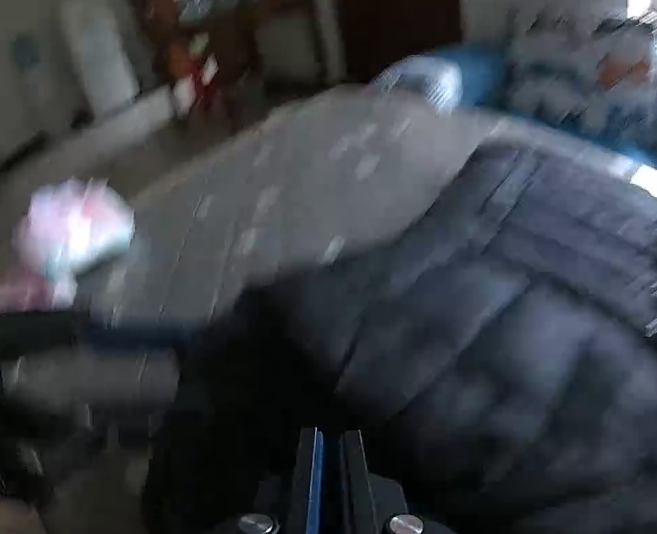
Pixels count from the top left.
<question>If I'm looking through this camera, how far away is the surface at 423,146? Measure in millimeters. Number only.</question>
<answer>490</answer>
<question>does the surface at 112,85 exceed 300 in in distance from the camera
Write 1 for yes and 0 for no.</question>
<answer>0</answer>
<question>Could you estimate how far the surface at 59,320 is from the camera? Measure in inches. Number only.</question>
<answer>7.4</answer>
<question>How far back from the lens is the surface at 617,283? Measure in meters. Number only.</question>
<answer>0.241</answer>
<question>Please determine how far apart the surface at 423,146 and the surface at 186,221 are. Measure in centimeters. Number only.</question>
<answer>28.8</answer>
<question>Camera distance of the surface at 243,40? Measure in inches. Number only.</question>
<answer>93.5</answer>
